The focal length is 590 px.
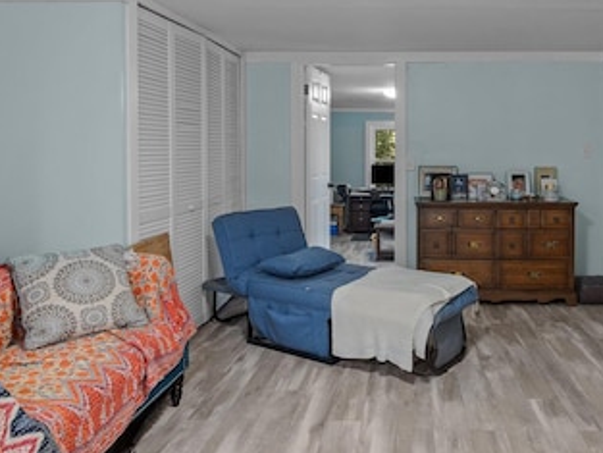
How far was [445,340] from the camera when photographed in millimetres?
3544

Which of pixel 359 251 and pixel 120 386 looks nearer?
pixel 120 386

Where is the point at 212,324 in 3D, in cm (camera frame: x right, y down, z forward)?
(-63, 71, 473)

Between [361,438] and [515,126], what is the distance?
3.47 metres

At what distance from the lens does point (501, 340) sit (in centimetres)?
402

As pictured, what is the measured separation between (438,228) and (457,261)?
1.07ft

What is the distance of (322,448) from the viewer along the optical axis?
2743 millimetres

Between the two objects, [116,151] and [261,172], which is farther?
[261,172]

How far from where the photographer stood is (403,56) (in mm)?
5202

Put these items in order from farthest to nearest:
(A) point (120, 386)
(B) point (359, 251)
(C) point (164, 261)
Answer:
1. (B) point (359, 251)
2. (C) point (164, 261)
3. (A) point (120, 386)

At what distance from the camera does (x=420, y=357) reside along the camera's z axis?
3316 mm

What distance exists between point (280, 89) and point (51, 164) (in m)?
2.38

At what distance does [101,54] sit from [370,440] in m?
2.48

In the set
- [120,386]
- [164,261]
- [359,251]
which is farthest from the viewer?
[359,251]

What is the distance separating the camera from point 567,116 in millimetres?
5065

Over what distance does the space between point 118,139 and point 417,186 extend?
284 centimetres

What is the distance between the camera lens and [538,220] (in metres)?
4.73

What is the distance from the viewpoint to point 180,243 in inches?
169

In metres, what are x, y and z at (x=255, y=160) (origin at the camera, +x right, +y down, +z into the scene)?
(-0.39, -0.62, 5.53)

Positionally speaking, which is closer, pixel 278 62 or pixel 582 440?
pixel 582 440

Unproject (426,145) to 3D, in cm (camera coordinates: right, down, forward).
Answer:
(118, -76, 535)

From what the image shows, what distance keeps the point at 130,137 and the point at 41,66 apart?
2.04 feet

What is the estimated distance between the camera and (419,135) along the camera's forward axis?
17.5 ft
